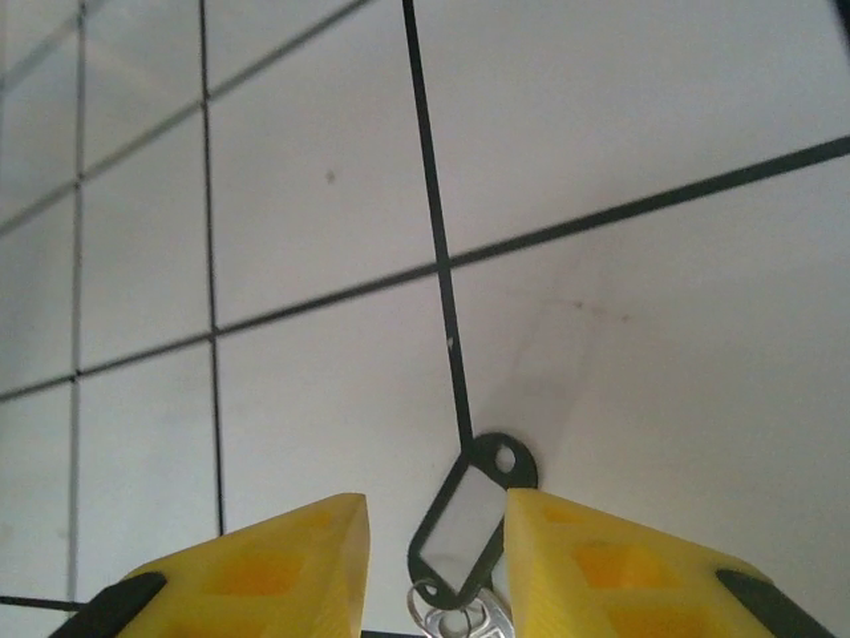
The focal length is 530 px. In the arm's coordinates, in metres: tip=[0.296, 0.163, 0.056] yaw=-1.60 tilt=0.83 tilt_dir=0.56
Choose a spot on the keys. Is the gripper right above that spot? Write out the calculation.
Keys: pixel (461, 521)
Where the gripper would land: (524, 493)
Offset right in the picture ≈ -0.017 m
Offset up in the picture ≈ -0.007 m
Picture right, in the arm's axes = (cos(yaw), sin(yaw)) = (cos(-1.60), sin(-1.60)) = (-0.029, -1.000)
Picture up, in the arm's axes = (-sin(yaw), cos(yaw)) = (1.000, -0.029)
Move = offset right × picture right + offset up × picture up = -0.017 × (-0.029, -1.000) + (-0.007) × (1.000, -0.029) = (-0.007, 0.017) m
Goal = tip + move = (0.296, 0.163) + (-0.007, 0.017) = (0.289, 0.180) m
Distance to move = √((-0.007)² + 0.017²) = 0.018 m
Lined up (within 0.02 m)? 0.018 < 0.02, so yes
